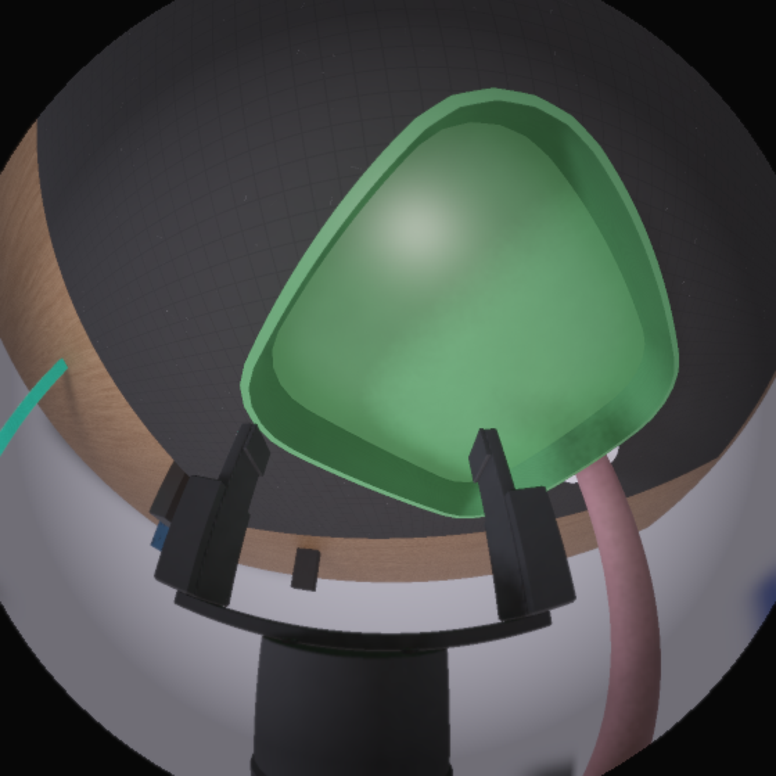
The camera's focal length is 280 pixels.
Input: So is the bin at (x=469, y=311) left of the fingers, or right of them?
Output: Right.
Input: How far should the hand move laterally to line up with point (x=276, y=430)?
Output: Left by 0.079 m.
Input: lateral offset of point (x=460, y=341) from the gripper fingers?
Output: Right by 0.064 m.
Input: What is the remaining forward travel for the fingers to reach the bin?
Output: 0.091 m.
Input: What forward distance along the gripper's axis separates the fingertips from point (x=372, y=482)?
Output: 0.047 m.
